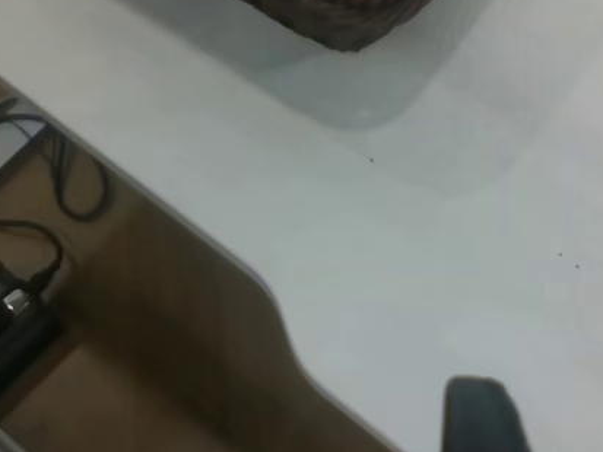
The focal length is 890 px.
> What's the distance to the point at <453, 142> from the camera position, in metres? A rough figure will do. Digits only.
0.47
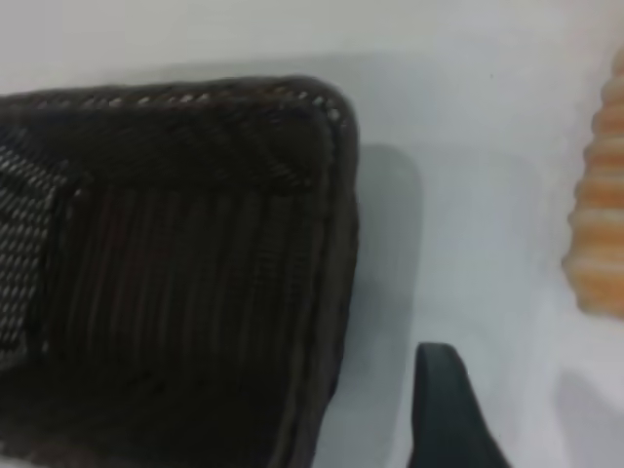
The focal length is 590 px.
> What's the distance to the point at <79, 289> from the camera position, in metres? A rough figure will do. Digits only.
0.44
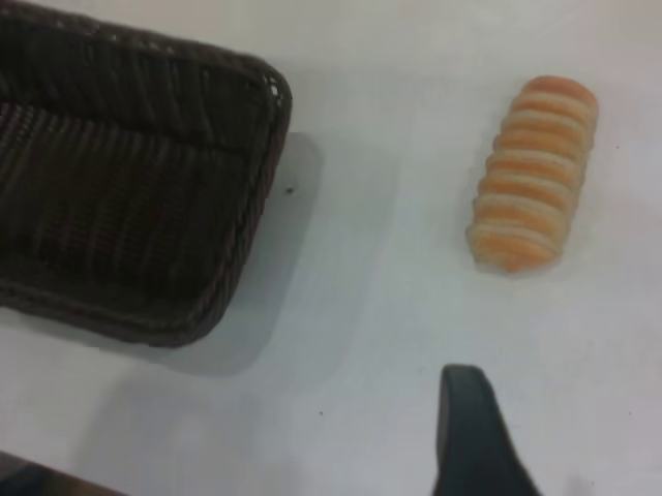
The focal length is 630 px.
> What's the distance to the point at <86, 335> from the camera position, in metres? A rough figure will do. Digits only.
0.48
